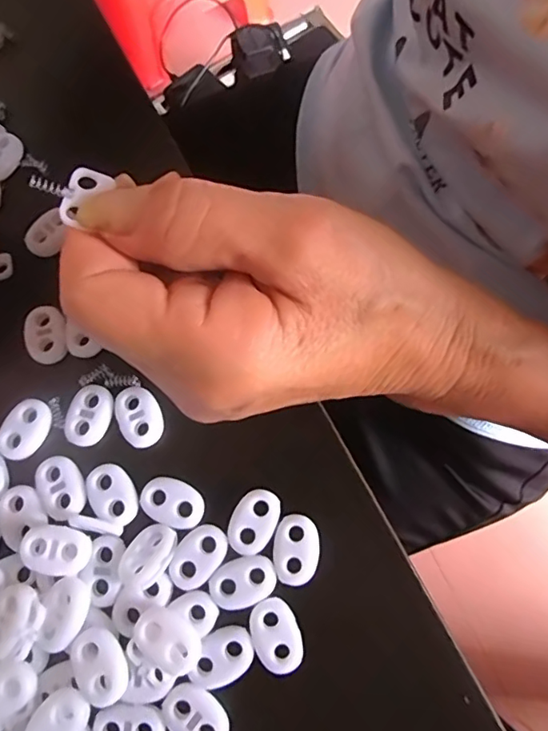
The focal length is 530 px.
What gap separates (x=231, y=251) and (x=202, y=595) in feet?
0.381

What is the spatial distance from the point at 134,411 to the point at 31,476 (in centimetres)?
4.3

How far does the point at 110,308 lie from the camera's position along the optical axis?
0.439ft

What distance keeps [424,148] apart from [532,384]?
0.490 feet

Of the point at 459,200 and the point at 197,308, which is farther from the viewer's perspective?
the point at 459,200

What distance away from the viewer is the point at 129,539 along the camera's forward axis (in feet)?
0.600

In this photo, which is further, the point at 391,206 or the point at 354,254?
the point at 391,206

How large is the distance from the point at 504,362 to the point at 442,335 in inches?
0.84

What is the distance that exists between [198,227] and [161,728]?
15.5cm

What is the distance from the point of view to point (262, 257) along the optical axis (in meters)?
0.132

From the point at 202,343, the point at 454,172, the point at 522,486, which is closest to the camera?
the point at 202,343

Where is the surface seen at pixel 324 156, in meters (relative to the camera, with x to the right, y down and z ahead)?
(0.032, -0.134, 0.340)

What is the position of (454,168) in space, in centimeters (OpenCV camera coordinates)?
(8.6, -9.4, 25.5)

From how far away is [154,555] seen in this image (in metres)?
0.178

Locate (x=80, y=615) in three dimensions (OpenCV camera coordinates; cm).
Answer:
(-6.2, 8.0, 17.1)

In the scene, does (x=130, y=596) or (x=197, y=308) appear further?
(x=130, y=596)

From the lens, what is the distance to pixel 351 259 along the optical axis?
0.451 ft

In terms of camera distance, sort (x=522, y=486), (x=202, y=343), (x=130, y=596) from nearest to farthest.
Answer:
1. (x=202, y=343)
2. (x=130, y=596)
3. (x=522, y=486)

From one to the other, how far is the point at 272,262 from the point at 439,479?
0.910 ft

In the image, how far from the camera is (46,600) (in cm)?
17.2

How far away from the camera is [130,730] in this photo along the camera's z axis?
16.8 cm

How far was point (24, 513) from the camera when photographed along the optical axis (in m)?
0.186

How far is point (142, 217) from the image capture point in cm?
13.8
